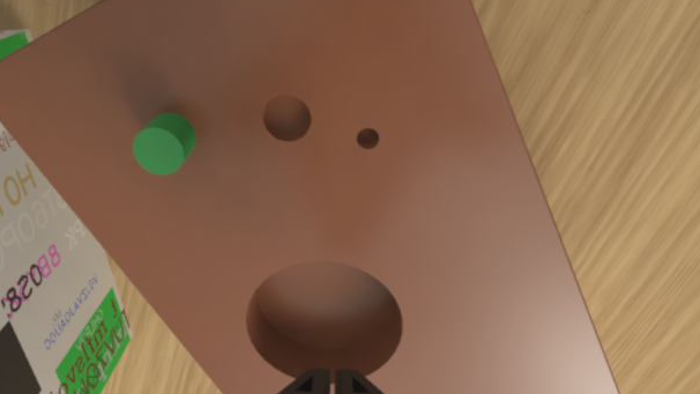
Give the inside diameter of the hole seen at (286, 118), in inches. 0.4
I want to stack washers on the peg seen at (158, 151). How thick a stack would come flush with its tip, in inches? 0.4
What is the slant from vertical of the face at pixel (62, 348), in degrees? 0
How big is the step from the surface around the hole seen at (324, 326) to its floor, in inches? 0.6
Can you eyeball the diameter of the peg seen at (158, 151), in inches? 0.4
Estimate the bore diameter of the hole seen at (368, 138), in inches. 0.2
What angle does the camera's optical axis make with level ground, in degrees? 63
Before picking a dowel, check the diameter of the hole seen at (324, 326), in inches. 1.7
